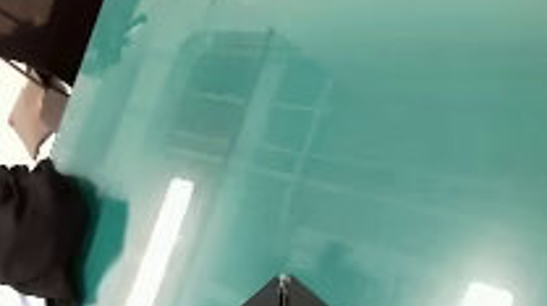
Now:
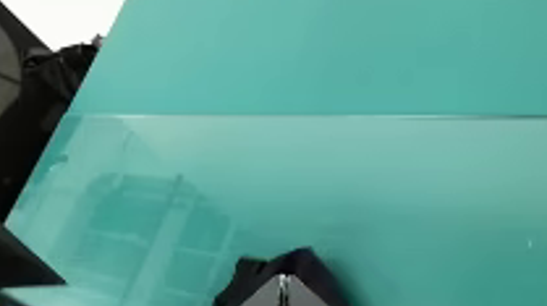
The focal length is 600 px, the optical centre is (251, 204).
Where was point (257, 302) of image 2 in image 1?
on the gripper
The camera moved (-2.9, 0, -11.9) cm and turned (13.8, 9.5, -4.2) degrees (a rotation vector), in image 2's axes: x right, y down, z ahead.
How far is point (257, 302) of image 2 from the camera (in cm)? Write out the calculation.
In image 1: it moves with the camera, so can't triangulate
Depth ≈ 14.8 cm
